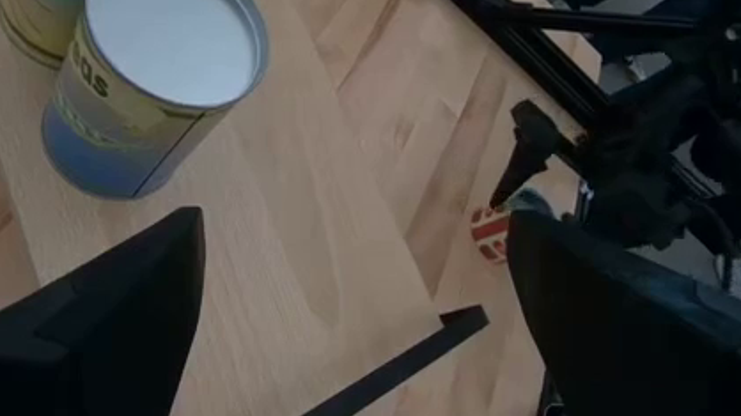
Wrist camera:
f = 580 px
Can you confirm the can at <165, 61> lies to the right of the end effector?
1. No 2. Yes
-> 1
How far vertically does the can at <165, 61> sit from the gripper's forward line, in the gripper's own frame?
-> 1.3 cm up
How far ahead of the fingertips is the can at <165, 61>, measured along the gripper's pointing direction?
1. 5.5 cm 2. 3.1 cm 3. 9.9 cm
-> 3
